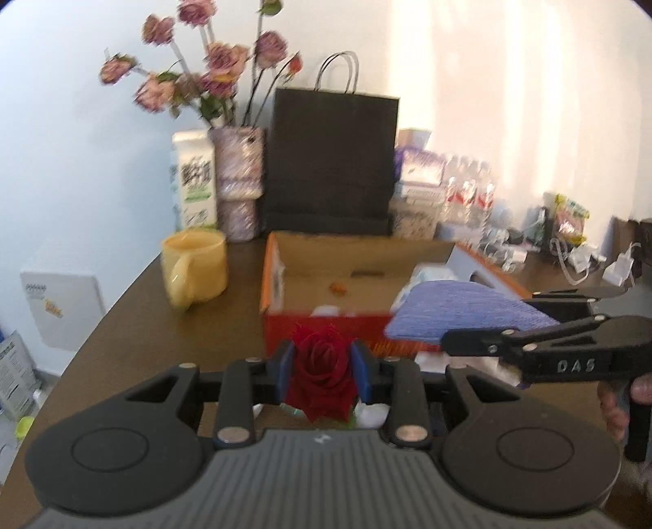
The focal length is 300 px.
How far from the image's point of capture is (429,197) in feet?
1.943

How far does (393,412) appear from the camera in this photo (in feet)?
0.220

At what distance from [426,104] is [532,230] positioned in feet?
1.697

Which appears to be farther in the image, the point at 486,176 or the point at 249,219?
the point at 486,176

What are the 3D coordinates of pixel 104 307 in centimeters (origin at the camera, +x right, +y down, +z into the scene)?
(-71.0, 11.8, 79.7)

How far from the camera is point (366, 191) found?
0.609 m

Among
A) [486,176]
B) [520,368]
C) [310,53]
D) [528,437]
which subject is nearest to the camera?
[528,437]

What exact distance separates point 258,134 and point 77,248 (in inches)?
26.74

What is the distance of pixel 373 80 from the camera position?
1.998 ft

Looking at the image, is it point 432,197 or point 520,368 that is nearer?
point 520,368

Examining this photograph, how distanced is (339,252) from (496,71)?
0.695m

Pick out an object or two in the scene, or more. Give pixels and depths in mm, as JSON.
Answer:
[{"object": "rose", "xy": [324, 374], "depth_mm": 139}]

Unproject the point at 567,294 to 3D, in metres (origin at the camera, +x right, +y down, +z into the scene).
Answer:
(0.202, 0.019, 0.191)

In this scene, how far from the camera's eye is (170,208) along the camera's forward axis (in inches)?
27.47

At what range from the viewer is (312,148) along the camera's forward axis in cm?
57.1

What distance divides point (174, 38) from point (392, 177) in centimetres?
63.4

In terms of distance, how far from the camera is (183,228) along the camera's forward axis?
539 mm

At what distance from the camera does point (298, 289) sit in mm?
460
